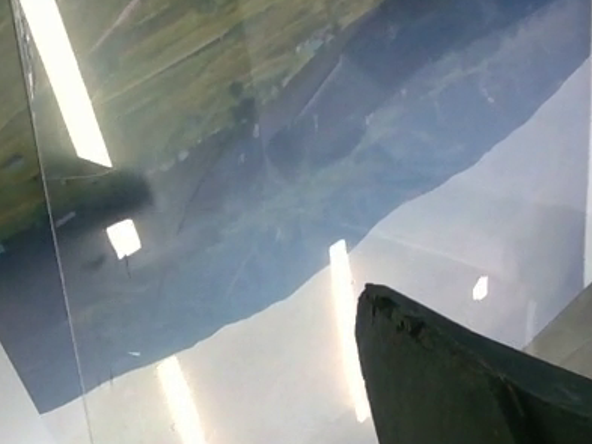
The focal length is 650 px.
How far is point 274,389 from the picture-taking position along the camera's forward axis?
0.763ft

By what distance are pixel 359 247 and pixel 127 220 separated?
0.096 metres

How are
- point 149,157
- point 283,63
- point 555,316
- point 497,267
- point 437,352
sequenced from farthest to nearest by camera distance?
point 555,316 → point 497,267 → point 283,63 → point 149,157 → point 437,352

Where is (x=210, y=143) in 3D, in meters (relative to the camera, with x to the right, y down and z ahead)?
(-0.025, -0.022, 0.184)

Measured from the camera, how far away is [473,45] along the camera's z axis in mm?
248

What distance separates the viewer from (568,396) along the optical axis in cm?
8.8

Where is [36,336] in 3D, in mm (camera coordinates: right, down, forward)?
(-69, 31, 164)

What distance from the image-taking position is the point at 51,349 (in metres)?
0.168

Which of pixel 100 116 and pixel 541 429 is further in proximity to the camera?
pixel 100 116

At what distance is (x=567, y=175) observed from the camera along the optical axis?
321mm

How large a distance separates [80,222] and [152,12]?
0.057 meters

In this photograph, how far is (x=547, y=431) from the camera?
0.260 feet

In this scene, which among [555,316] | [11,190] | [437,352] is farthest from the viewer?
[555,316]

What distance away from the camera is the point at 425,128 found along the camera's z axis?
0.245 m

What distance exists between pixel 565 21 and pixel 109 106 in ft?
0.668

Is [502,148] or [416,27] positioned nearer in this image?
[416,27]

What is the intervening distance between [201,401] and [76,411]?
0.147ft

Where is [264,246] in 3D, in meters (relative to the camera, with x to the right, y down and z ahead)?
(-0.011, 0.008, 0.209)

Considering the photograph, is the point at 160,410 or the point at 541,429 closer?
the point at 541,429

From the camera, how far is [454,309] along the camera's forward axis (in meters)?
0.293

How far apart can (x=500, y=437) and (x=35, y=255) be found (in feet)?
0.381

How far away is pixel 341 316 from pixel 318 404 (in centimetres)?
3.6

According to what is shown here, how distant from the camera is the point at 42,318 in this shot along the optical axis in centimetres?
16.4
